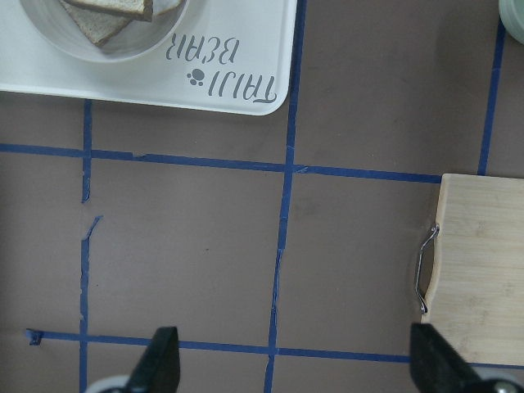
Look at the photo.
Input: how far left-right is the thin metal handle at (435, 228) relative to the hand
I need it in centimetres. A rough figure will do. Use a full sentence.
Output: Centering the tool tip on the thin metal handle at (435, 228) calls for a sideways translation of 20 centimetres to the right.
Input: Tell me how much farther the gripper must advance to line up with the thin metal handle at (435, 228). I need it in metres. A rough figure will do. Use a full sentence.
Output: The thin metal handle at (435, 228) lies ahead of the gripper tips, along the gripper axis, by 0.31 metres.
